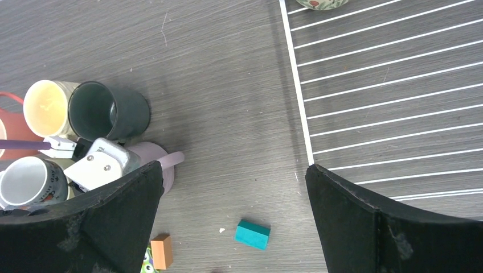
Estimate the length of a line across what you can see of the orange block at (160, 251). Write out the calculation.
Physical size ≈ 3.2 cm
Edges: (152, 253), (171, 250)
Size in the image = sqrt((171 - 152)^2 + (253 - 250)^2) = 19 px
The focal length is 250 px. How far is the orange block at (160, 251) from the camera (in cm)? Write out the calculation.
Distance from the camera = focal length * physical size / size in the image = 250 * 3.2 / 19 = 42.1 cm
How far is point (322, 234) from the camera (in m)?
0.123
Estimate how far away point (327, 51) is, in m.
0.353
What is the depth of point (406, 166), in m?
0.335
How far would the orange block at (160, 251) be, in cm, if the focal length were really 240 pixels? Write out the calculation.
Distance from the camera = focal length * physical size / size in the image = 240 * 3.2 / 19 = 40.4 cm
